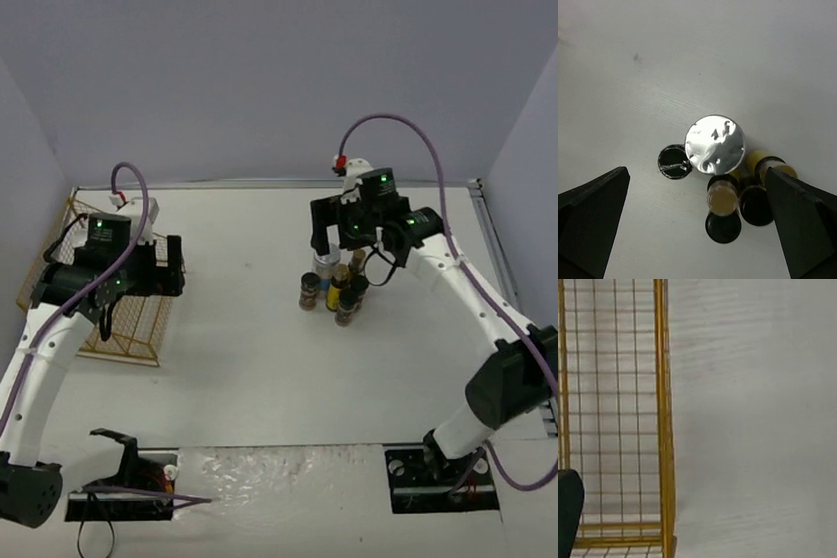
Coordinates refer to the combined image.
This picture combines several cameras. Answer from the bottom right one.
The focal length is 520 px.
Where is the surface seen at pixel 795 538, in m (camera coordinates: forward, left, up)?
(0.384, -0.074, -0.091)

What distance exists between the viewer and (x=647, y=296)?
0.373 metres

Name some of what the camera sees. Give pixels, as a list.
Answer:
- gold wire rack [561,335]

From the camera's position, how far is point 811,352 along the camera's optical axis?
0.375 metres

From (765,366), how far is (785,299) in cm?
5.1

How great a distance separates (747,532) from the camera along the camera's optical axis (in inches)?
15.13

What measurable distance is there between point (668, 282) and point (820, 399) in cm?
13.9

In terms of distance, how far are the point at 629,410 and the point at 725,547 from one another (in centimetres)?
12.3

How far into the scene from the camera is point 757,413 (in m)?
0.378

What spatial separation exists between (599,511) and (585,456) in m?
0.041

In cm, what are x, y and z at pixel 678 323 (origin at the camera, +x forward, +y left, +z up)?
(37.4, 1.2, 6.8)

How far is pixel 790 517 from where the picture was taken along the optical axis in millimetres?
383

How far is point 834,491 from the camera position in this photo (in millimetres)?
382

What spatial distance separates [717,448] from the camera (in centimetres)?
38.0

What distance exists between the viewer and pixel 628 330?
37.5cm
